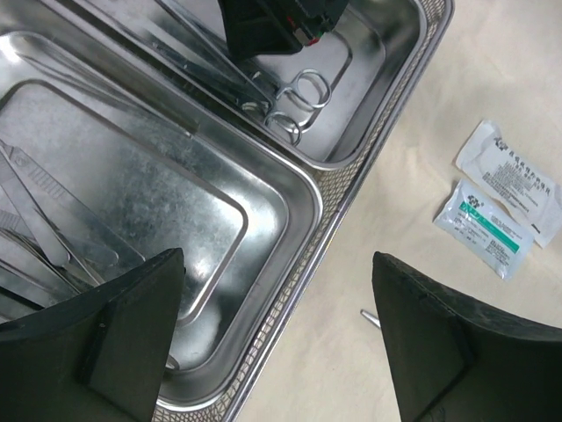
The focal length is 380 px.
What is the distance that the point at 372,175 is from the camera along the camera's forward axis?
1.024 feet

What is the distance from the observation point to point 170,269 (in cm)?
13.3

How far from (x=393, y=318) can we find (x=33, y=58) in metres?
0.27

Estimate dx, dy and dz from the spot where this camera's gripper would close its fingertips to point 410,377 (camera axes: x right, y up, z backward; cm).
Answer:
(3.8, -2.8, 4.4)

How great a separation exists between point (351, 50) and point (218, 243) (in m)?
0.19

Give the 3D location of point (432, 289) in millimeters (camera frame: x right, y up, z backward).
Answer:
(40, -21, -100)

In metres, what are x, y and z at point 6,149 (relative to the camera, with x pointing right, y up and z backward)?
(-0.170, 0.038, -0.234)

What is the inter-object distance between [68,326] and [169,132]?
0.689ft

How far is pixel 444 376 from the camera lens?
8.3 cm

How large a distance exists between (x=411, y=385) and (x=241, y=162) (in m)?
0.20

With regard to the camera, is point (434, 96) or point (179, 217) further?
point (434, 96)

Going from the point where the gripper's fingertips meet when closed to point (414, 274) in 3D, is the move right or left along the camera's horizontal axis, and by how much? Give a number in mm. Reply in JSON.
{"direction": "right", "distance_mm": 41}

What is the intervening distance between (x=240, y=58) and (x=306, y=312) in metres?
0.19

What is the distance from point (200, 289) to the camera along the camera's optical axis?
0.855ft

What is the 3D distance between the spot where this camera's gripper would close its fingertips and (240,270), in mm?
125

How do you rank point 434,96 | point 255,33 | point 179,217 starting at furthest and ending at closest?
point 434,96, point 179,217, point 255,33

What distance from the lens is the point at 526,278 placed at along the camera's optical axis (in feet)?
1.14

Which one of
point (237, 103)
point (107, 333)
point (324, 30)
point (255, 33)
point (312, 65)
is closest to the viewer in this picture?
point (107, 333)

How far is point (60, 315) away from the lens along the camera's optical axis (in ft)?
0.27

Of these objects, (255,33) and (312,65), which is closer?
(255,33)

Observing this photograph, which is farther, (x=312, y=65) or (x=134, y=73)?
(x=312, y=65)

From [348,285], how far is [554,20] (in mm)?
361

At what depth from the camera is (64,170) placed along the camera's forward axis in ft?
0.80

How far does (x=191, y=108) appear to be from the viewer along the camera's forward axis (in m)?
0.25

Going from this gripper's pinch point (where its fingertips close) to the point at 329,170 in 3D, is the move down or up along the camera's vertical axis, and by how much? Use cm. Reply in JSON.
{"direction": "up", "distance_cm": 4.5}

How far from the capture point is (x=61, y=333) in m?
0.07

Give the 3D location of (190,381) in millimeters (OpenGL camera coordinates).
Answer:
(-57, -107, -237)
